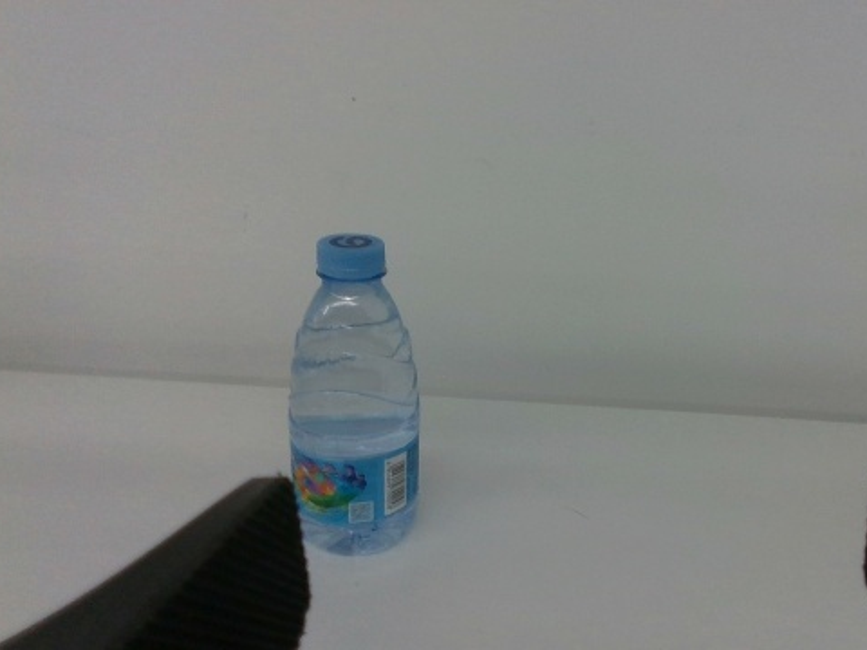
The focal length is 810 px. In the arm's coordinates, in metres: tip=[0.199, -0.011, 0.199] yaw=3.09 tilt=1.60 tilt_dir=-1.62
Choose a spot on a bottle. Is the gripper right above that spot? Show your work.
Bottle: at (354, 376)
Going straight down, the gripper lands: below the picture
Error right in the picture ≈ -0.102 m
Error up in the picture ≈ 0.283 m
Picture right, in the arm's axes = (cos(yaw), sin(yaw)) = (cos(3.09), sin(3.09)) = (-0.999, 0.052)
Picture up, in the arm's axes = (-sin(yaw), cos(yaw)) = (-0.052, -0.999)
Move = error right × picture right + error up × picture up = -0.102 × (-0.999, 0.052) + 0.283 × (-0.052, -0.999) = (0.087, -0.288) m
Goal = tip + move = (0.199, -0.011) + (0.087, -0.288) = (0.286, -0.299) m
Distance to move = √(0.087² + (-0.288)²) = 0.301 m
Lined up (within 0.02 m)? 0.301 ≥ 0.02, so no
